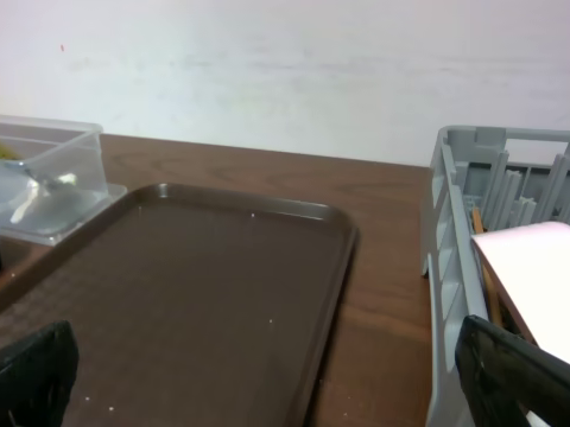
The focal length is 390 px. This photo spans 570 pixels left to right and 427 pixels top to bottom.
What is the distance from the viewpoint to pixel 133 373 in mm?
277

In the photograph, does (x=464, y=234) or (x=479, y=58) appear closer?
(x=464, y=234)

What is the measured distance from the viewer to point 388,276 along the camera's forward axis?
0.373 metres

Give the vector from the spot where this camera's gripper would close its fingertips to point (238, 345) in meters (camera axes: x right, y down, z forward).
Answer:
(-0.030, 0.069, 0.204)

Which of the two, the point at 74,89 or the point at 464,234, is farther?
the point at 74,89

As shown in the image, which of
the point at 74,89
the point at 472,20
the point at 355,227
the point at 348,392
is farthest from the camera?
the point at 74,89

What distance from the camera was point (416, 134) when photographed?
0.568 meters

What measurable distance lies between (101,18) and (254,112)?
0.312 m

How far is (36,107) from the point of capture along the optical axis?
0.774 m

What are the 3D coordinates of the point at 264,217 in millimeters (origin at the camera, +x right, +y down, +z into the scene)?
(-26, 5, 460)

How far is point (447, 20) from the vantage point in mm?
491

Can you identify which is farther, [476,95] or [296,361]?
[476,95]

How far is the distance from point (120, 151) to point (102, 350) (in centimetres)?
45.9

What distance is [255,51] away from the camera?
0.580 metres

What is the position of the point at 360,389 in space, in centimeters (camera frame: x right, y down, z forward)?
(5.2, 12.2, 27.0)

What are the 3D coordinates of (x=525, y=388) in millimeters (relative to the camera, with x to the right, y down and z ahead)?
(45, 33, 75)

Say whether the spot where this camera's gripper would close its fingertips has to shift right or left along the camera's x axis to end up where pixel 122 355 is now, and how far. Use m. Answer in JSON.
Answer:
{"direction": "left", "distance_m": 0.119}

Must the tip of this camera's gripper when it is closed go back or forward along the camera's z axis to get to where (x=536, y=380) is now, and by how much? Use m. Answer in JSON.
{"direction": "back", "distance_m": 0.022}

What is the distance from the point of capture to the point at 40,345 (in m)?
0.078

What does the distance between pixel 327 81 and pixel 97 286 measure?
1.365ft

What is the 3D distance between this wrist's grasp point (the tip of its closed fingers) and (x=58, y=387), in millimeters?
47

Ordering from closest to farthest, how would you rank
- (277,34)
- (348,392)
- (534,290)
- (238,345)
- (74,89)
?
(534,290), (348,392), (238,345), (277,34), (74,89)

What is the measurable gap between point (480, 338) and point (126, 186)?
1.760 ft

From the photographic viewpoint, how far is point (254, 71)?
596mm

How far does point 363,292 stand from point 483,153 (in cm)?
22.6

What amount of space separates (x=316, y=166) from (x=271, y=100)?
0.424ft

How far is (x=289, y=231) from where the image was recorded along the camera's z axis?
0.434 metres
